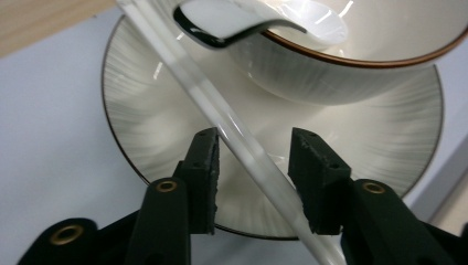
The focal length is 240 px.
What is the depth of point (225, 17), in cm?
6.1
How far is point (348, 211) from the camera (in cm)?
7.0
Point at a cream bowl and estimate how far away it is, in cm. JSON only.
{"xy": [405, 31], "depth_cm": 12.0}
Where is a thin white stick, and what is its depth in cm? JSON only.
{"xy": [241, 141], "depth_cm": 9.8}
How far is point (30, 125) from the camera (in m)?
0.142
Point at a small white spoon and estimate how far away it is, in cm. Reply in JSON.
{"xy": [219, 21], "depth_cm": 5.9}
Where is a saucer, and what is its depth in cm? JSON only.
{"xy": [381, 130], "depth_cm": 13.5}
